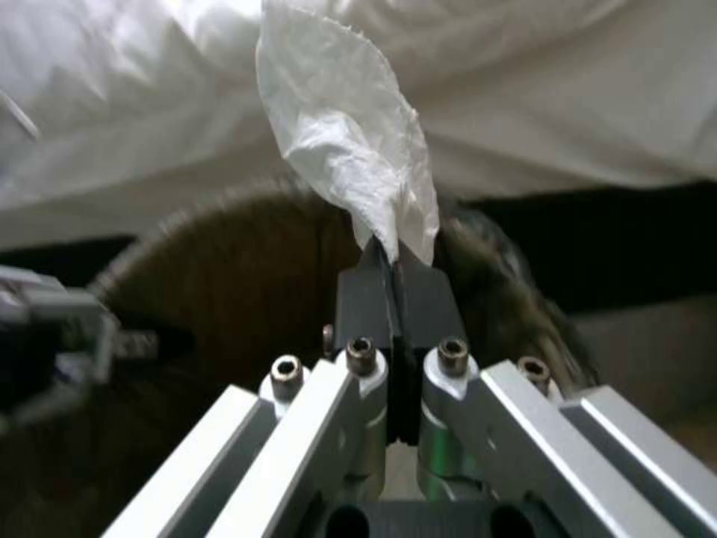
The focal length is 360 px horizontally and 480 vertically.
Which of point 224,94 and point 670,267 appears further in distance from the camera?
point 670,267

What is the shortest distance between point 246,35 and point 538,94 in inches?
11.40

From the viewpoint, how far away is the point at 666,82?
15.45 inches

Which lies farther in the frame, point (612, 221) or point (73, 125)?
point (612, 221)

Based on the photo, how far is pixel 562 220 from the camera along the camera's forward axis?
434 mm

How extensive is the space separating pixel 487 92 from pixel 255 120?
0.229 metres

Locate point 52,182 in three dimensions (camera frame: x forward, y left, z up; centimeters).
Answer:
(30.3, 25.8, 5.5)

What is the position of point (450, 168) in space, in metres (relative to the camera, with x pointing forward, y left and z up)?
(0.380, -0.096, 0.080)

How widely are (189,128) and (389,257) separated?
25.4 centimetres

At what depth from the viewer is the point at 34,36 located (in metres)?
0.282

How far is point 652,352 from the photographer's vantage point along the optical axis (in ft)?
1.650

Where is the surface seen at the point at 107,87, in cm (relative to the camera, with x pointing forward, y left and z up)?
(28.7, 20.1, 10.9)

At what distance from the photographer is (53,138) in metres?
0.290

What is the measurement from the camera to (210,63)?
0.297 m

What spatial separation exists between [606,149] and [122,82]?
47.3 cm

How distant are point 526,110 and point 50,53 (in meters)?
0.427

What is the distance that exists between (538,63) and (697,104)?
0.196 metres

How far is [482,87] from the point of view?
36.2 centimetres

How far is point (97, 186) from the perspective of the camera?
12.21 inches

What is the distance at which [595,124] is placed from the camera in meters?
0.388
